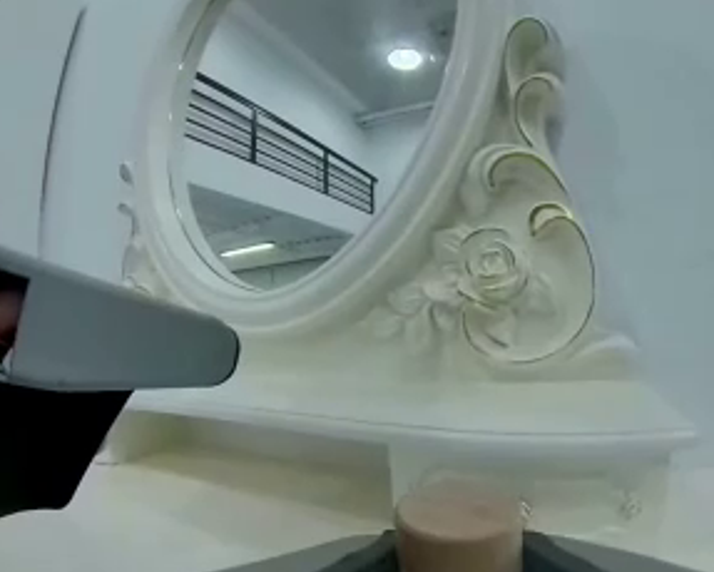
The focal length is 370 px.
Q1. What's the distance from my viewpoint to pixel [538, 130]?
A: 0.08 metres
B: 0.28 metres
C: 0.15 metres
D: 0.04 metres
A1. B: 0.28 metres

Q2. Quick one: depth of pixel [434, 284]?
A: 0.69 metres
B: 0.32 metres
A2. B: 0.32 metres

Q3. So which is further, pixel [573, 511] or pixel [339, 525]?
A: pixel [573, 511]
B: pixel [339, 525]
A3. B: pixel [339, 525]

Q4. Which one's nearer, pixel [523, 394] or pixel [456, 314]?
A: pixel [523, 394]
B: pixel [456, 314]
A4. A: pixel [523, 394]

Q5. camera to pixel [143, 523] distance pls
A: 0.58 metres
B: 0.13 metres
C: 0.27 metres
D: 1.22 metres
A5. C: 0.27 metres

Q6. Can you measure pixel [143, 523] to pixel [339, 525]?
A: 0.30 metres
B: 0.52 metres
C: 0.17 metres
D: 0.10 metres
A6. C: 0.17 metres

